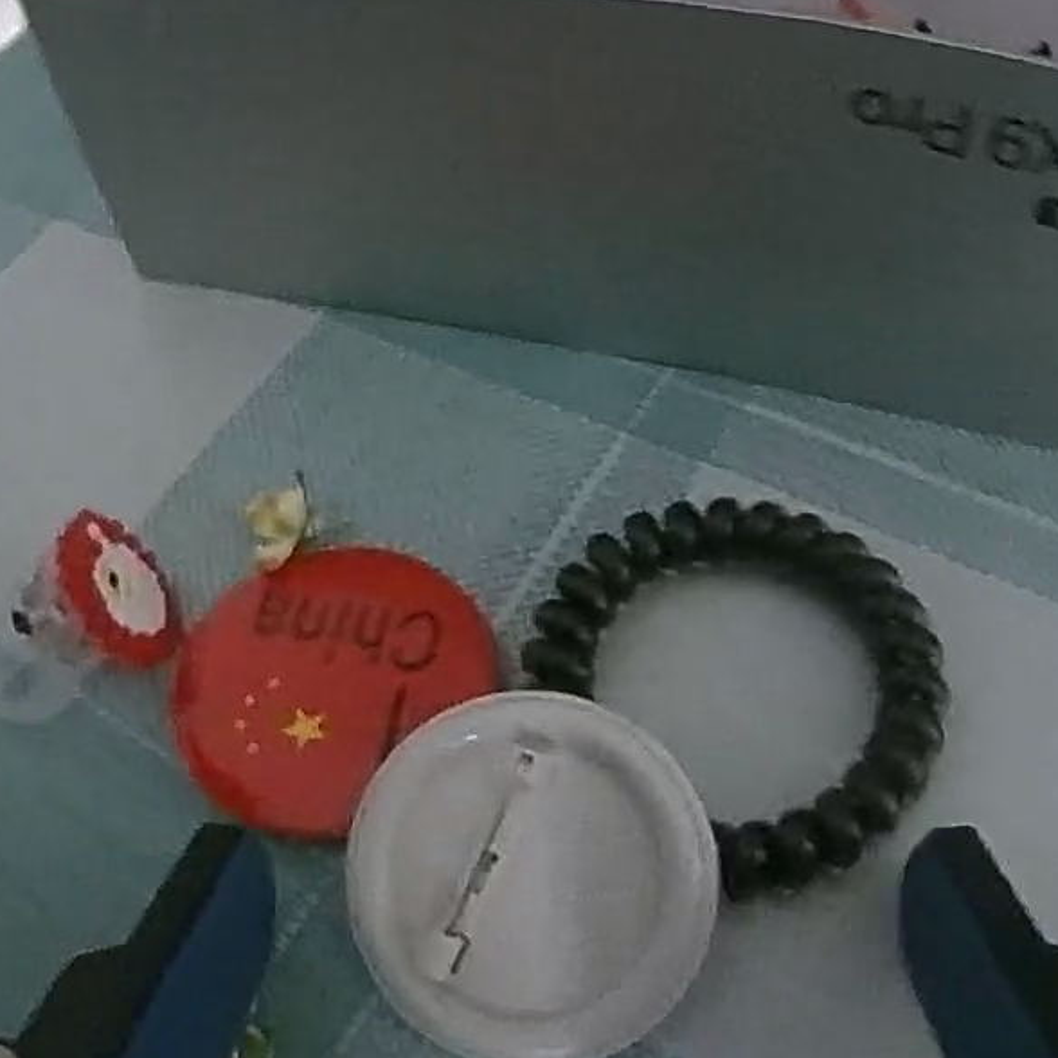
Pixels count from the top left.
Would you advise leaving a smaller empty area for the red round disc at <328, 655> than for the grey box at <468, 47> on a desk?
yes
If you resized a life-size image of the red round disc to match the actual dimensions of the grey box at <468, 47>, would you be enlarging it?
yes
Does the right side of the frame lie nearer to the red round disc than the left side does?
no
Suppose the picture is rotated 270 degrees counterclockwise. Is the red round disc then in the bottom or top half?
top
